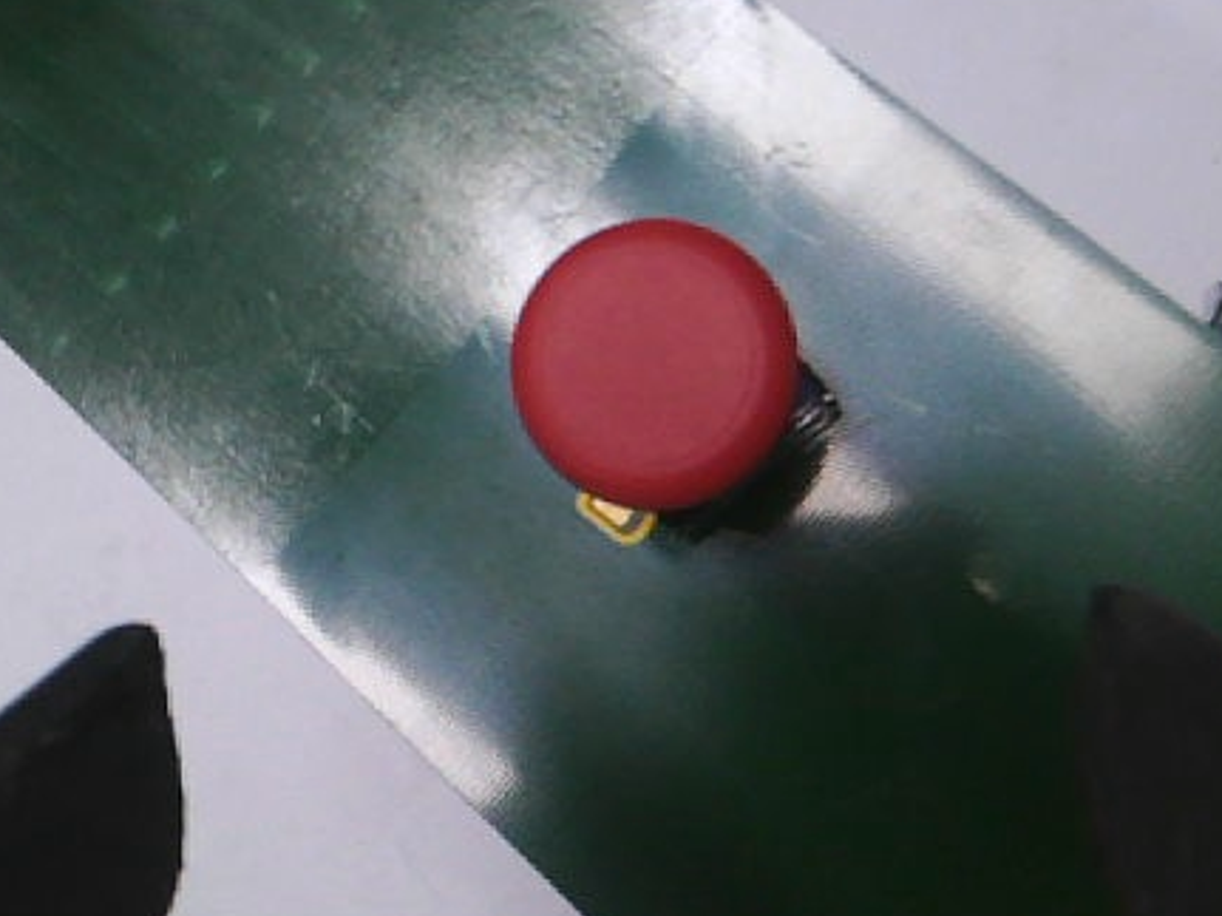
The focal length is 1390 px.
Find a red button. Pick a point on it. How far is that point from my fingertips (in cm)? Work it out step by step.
Where the fingertips would meet: at (648, 718), depth ≈ 11.7 cm
Red button: at (656, 341), depth ≈ 16.5 cm
Ahead = object depth - fingertip depth = 16.5 - 11.7 = 4.8 cm
Right of the fingertips ≈ 0.2 cm
Down from the fingertips ≈ -3.1 cm
Distance = sqrt(ahead^2 + right^2 + down^2) = sqrt(4.8^2 + 0.2^2 + (-3.1)^2) = 5.7 cm
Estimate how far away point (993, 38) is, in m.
0.322
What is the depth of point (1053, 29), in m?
0.320
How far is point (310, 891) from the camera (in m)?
0.318
